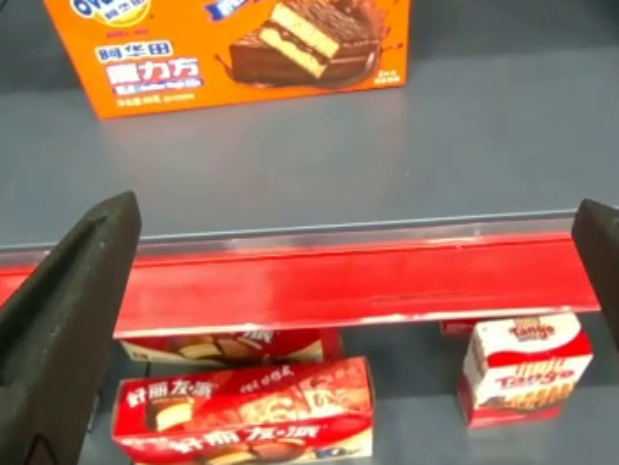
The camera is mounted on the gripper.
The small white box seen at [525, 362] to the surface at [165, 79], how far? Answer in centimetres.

40.5 centimetres

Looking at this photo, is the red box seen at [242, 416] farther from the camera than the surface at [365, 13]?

yes

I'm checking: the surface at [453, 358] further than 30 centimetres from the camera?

yes

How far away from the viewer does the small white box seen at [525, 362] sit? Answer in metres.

0.526 metres

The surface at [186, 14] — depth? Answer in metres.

0.282 metres

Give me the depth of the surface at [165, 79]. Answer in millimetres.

310 millimetres

